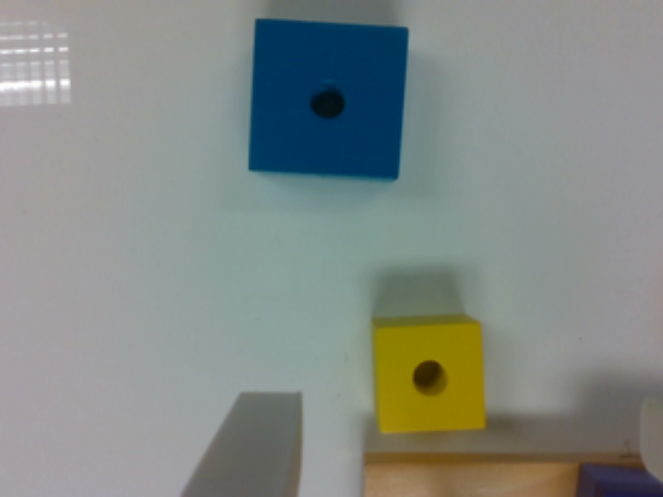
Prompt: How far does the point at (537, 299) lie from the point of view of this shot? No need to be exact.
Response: 32 cm

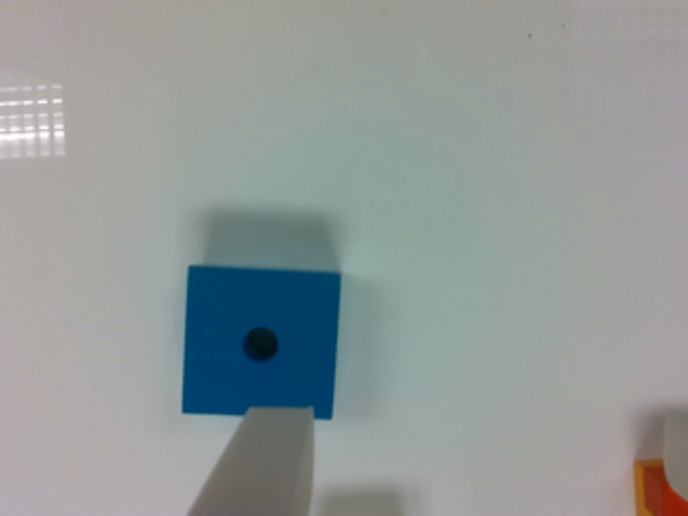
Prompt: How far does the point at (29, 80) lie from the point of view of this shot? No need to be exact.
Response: 33 cm

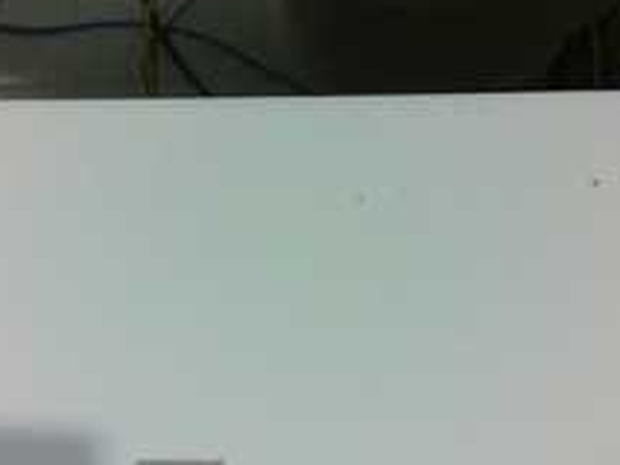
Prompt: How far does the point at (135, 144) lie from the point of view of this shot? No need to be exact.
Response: 33 cm

